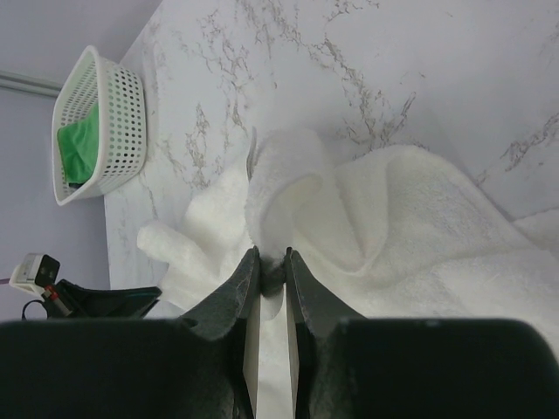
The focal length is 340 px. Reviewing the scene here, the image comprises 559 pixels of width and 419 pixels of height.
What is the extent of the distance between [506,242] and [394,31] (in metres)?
0.179

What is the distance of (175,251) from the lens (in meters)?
0.388

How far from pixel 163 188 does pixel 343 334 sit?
56.0 cm

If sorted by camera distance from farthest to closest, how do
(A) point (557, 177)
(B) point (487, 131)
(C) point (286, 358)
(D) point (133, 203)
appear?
1. (D) point (133, 203)
2. (C) point (286, 358)
3. (B) point (487, 131)
4. (A) point (557, 177)

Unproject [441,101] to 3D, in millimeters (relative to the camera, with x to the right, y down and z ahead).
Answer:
(118, -78, 244)

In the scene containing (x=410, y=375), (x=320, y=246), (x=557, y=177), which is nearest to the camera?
(x=410, y=375)

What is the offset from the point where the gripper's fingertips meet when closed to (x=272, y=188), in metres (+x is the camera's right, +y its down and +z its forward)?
(-0.001, -0.030, -0.002)

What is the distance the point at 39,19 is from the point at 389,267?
0.710 metres

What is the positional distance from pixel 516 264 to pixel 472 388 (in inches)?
8.69

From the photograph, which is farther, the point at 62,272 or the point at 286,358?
the point at 62,272

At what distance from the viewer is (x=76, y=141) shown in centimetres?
74.2

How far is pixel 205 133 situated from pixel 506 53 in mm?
353

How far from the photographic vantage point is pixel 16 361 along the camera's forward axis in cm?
3.2

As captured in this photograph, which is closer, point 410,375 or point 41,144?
point 410,375

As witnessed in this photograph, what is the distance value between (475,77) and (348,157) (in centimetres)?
11.1

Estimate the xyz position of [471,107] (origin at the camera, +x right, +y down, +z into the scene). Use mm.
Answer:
(131, -70, 230)

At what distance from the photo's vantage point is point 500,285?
0.212 meters

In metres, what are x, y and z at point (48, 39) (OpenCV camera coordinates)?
(-0.437, -0.325, 0.643)

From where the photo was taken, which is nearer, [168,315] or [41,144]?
[168,315]

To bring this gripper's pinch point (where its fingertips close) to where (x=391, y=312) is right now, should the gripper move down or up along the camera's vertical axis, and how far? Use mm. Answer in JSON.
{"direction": "down", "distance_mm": 55}

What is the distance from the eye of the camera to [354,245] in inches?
10.87

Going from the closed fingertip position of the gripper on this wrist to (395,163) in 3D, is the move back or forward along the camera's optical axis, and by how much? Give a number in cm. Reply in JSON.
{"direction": "forward", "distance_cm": 10.7}

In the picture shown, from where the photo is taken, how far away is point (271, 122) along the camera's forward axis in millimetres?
373

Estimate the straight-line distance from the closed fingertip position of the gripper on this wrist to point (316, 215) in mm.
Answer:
132

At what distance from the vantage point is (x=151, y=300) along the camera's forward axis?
1.416 feet

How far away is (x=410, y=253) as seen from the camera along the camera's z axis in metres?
0.260

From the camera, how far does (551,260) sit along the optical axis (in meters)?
0.198
